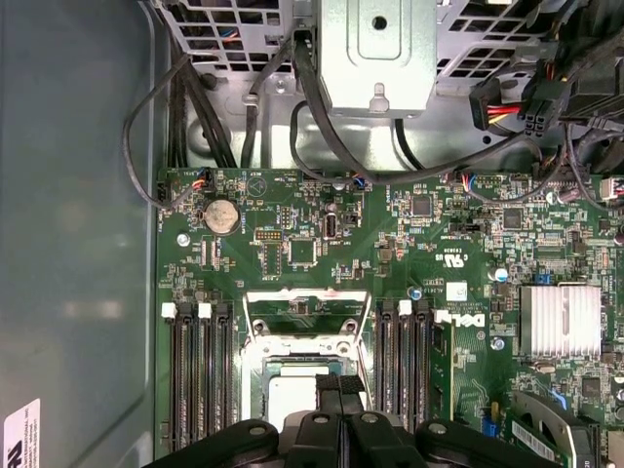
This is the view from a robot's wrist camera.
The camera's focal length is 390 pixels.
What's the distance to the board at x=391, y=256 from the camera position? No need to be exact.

The board at x=391, y=256 sits about 239 mm away.

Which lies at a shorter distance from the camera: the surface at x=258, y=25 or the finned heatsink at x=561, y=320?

It looks like the surface at x=258, y=25 is nearer.

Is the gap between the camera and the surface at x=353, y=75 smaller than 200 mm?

yes

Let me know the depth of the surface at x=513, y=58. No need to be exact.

Approximately 218 mm.

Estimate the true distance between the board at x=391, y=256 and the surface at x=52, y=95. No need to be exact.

About 186 mm, straight-line.

